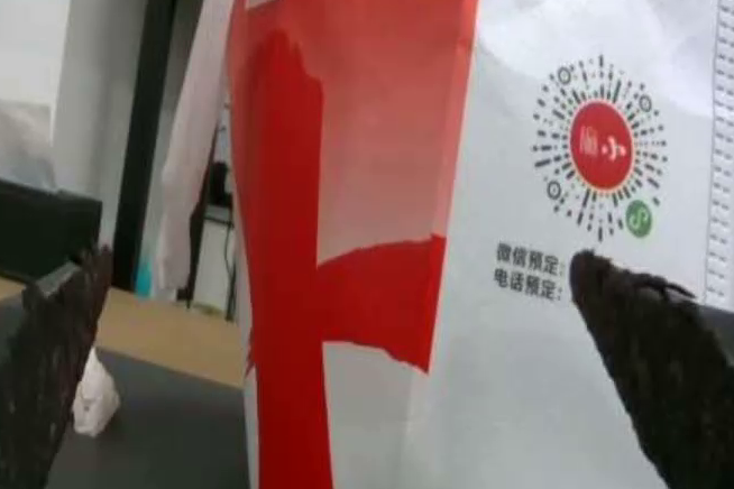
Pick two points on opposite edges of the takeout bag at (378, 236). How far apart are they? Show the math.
True span ≈ 22.0 cm
Endpoints: (161, 233), (730, 243)
Span in the image = √((730 − 161)² + (243 − 233)²) = 569 px
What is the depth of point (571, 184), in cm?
17.3
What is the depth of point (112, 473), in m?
0.359
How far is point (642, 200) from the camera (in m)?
0.175
